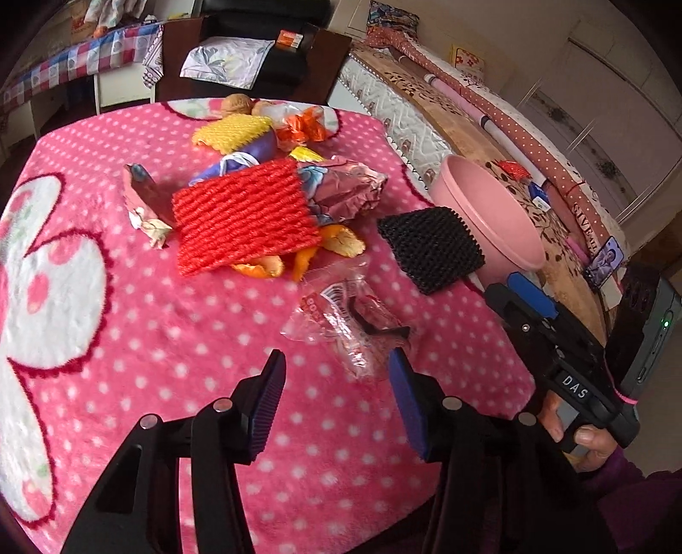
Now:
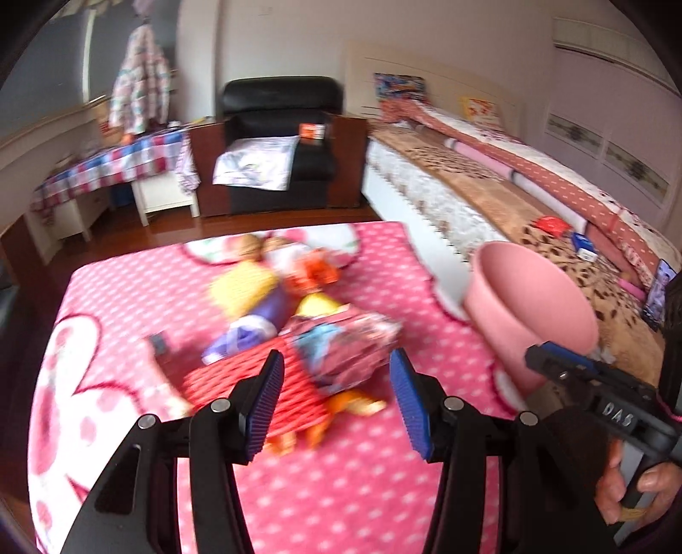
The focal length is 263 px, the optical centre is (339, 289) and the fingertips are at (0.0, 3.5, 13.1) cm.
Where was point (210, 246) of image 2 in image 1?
[193, 105]
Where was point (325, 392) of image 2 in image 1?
[317, 220]
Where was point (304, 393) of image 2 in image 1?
[299, 213]
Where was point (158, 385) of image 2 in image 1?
[132, 212]
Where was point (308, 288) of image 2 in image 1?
[298, 140]
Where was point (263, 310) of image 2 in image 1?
[253, 150]
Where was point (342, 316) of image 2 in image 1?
[332, 162]
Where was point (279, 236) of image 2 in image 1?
[266, 101]
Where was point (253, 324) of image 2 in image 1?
[243, 159]
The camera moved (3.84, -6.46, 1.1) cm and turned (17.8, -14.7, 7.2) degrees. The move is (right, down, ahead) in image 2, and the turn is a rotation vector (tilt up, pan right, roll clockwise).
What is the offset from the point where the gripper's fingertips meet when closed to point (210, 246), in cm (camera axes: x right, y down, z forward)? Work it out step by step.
Match in image 1: (193, 105)
Lens distortion: too large to triangulate
Depth ≈ 31.2 cm
Right of the camera ≈ -16.9 cm
Down from the camera ≈ -5.6 cm
Offset = (right, down, depth) − fingertips = (-16.9, -5.6, 31.2) − (0.0, 3.5, 13.1) = (-16.9, -9.1, 18.1) cm
Between the fingers? no
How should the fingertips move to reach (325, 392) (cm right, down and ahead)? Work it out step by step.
Match in image 1: (317, 220)
Lens distortion: too large to triangulate
Depth ≈ 17.6 cm
Right of the camera ≈ -1.0 cm
Down from the camera ≈ 7.3 cm
Offset = (right, down, depth) − fingertips = (-1.0, 7.3, 17.6) − (0.0, 3.5, 13.1) = (-1.0, 3.8, 4.5) cm
Between the fingers? no
